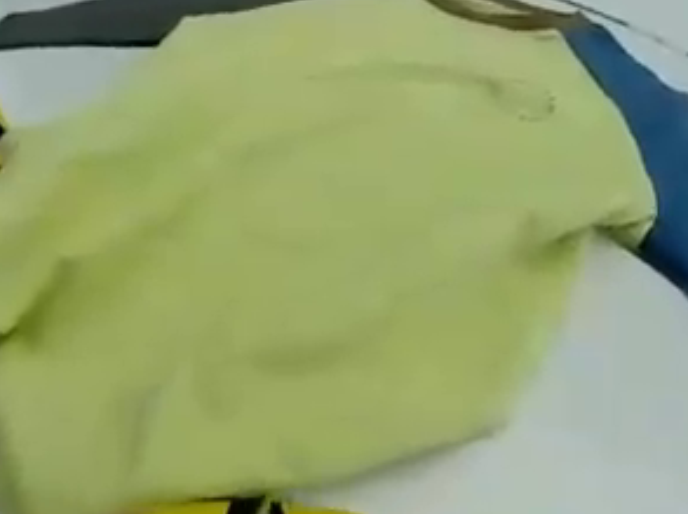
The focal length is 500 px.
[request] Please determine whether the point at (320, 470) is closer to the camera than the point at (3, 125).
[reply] yes
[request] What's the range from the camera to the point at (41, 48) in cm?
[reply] 34.7 cm
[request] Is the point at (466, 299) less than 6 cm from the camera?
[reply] no
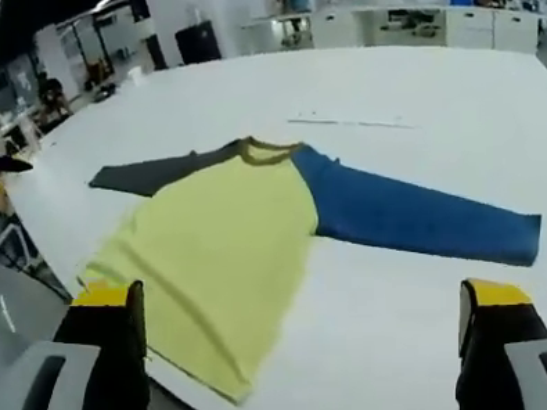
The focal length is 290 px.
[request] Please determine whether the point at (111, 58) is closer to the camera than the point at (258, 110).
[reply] no
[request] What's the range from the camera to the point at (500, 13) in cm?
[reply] 129.8 cm
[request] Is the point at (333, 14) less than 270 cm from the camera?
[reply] yes
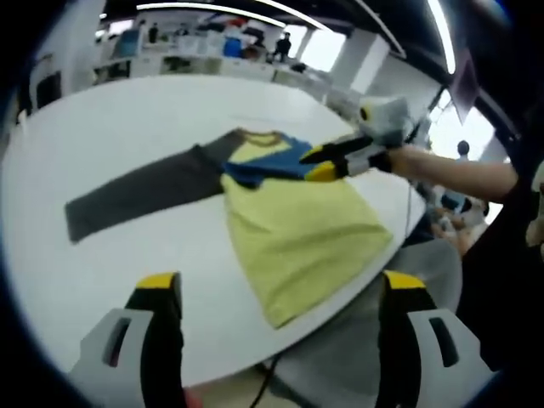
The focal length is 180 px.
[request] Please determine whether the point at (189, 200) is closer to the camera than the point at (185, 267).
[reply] no
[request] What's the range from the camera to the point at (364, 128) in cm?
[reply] 25.8 cm
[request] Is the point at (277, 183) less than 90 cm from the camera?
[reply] yes
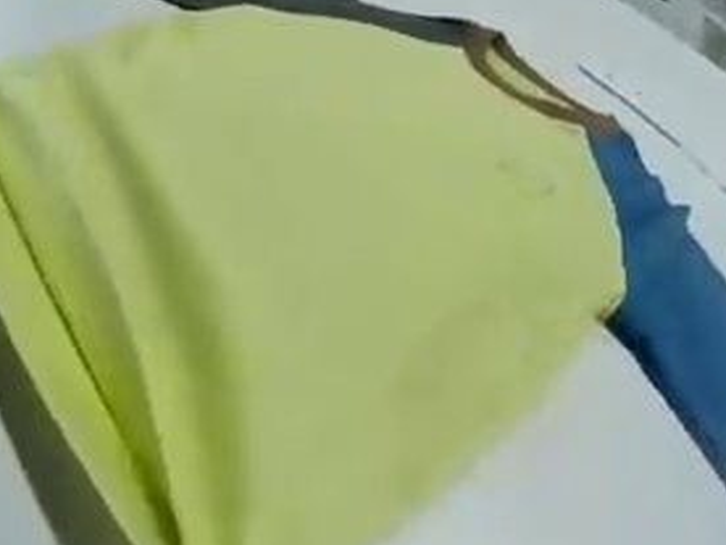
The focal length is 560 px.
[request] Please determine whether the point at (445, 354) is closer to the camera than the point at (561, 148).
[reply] yes
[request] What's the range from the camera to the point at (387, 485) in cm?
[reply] 16.2 cm
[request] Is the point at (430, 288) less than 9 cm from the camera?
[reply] no
